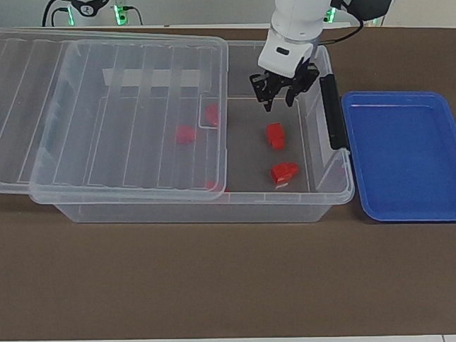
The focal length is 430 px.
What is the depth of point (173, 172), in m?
0.780
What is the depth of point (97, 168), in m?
0.778
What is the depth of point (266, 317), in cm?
80.6
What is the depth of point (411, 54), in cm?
119.9
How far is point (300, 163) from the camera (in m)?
0.993
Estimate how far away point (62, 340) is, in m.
0.775
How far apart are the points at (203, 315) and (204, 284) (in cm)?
5.6
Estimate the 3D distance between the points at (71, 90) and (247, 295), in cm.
53.7
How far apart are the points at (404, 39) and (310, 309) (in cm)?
78.4
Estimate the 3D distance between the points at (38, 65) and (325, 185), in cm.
66.9
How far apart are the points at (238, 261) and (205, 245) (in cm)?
7.4
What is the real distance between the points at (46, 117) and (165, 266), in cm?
37.4
